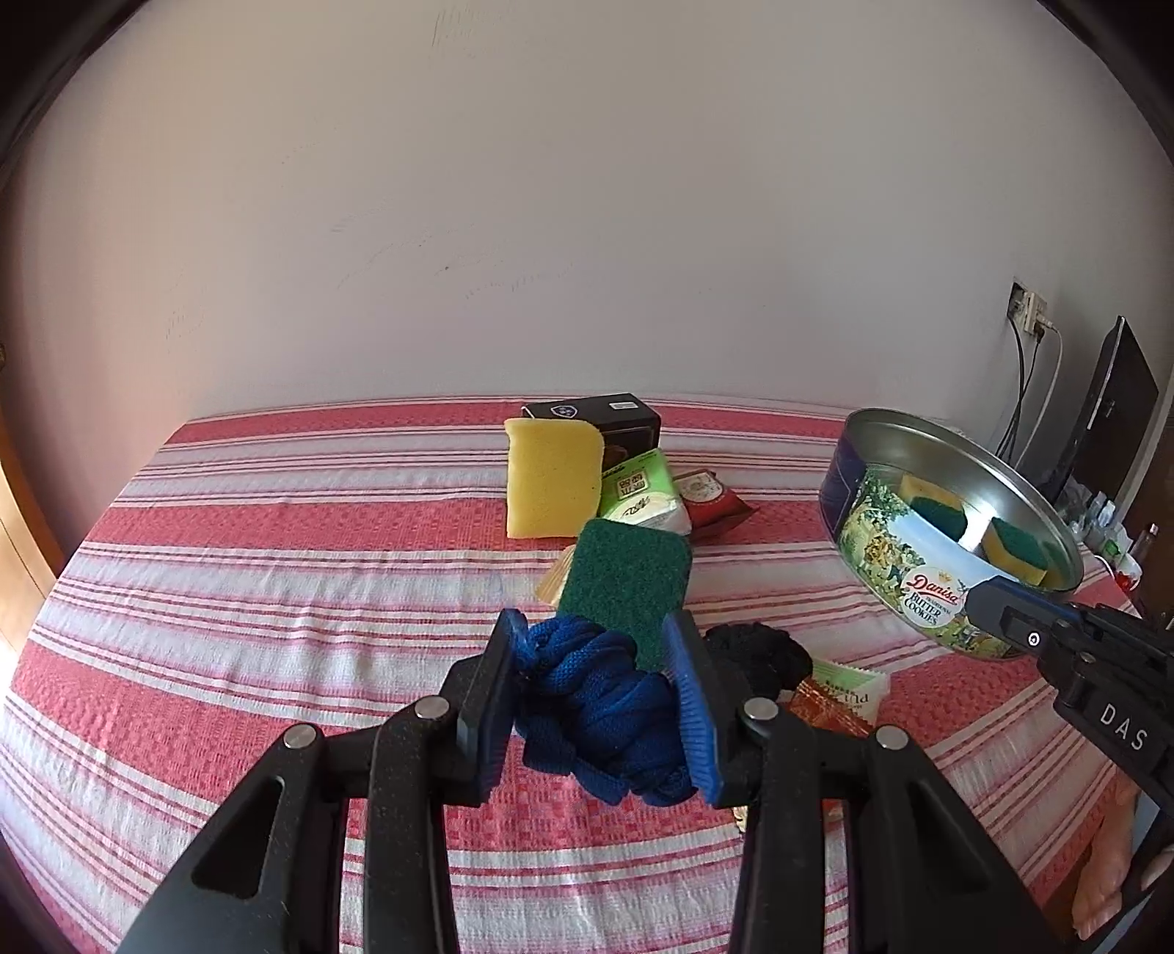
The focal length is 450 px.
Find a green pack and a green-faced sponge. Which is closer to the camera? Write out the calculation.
Green pack: at (639, 492), depth ≈ 28.1 cm
Green-faced sponge: at (628, 584), depth ≈ 20.1 cm
Comparison: 20.1 < 28.1
Closer to the camera: green-faced sponge
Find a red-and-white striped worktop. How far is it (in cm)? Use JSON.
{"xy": [257, 588], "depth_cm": 23.1}
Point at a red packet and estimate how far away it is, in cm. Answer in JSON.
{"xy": [826, 705], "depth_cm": 14.8}
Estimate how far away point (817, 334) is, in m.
0.500
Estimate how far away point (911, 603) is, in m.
0.236
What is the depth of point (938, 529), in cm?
23.5
